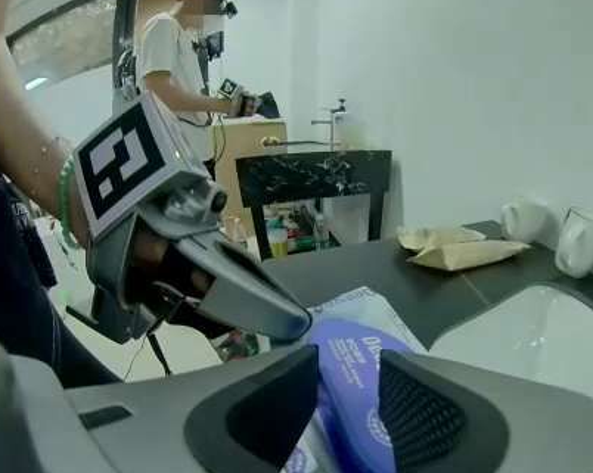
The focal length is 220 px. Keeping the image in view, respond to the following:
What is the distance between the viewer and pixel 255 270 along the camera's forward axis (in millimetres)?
191

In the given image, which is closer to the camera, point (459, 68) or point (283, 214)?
point (459, 68)

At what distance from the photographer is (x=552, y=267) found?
0.200m

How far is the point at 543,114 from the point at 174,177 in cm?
52.0

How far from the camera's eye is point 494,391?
0.042 metres

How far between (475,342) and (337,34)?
4.800 ft

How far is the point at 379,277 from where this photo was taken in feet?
0.821

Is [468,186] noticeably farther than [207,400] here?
Yes

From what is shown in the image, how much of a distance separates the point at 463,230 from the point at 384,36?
0.790m

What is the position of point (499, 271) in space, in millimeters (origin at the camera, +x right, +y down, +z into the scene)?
(272, 49, 220)

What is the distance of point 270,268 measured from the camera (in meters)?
0.294

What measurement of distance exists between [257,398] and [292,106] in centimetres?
174.4

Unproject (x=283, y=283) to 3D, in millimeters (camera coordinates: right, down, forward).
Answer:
(-16, 55, 264)

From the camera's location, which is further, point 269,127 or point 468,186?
point 269,127

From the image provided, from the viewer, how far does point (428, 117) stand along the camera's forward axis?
0.499 meters

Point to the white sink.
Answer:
(580, 352)

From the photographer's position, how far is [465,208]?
43.3cm

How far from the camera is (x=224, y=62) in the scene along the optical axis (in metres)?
1.547
